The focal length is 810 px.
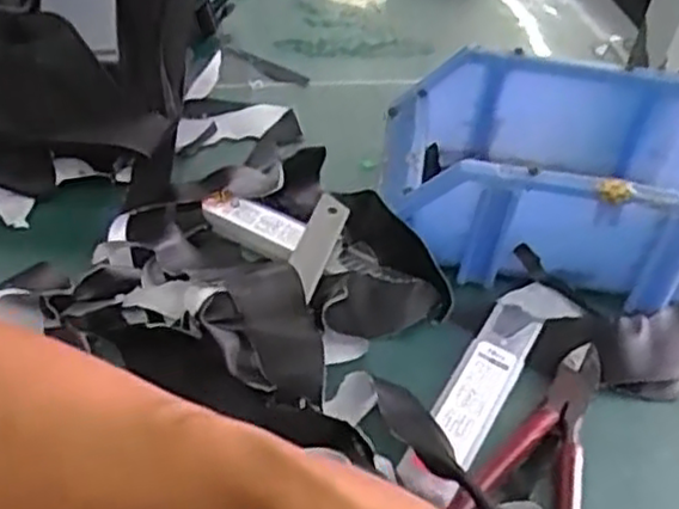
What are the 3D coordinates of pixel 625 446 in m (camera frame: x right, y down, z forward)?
(0.126, 0.084, 0.370)

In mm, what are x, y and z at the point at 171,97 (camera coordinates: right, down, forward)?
(-94, -88, 449)

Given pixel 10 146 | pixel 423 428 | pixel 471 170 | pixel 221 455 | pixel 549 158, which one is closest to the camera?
pixel 221 455

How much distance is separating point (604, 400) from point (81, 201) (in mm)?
296

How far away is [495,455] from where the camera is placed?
35.3 centimetres

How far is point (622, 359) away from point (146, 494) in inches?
10.41

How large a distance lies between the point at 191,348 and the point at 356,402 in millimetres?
80

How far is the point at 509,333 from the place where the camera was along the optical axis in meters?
0.397

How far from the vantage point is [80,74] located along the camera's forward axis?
46.2cm

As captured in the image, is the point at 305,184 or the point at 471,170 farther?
the point at 305,184

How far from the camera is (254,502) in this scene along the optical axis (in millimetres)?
203

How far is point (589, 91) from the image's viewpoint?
476mm

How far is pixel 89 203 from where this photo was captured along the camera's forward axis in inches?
17.97

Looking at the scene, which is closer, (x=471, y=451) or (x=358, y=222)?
(x=471, y=451)

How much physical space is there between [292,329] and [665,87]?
0.853 ft

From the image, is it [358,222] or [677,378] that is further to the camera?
[358,222]

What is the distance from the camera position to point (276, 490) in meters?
0.203

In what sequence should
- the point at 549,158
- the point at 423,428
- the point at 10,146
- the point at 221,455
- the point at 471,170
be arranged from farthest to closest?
the point at 549,158 → the point at 10,146 → the point at 471,170 → the point at 423,428 → the point at 221,455

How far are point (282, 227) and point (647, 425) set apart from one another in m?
0.201

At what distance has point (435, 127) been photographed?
50.4cm

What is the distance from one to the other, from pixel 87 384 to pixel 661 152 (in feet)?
1.248

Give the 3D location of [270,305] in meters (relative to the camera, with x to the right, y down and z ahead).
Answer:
(-0.032, 0.024, 0.381)

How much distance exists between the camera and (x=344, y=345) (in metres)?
0.393
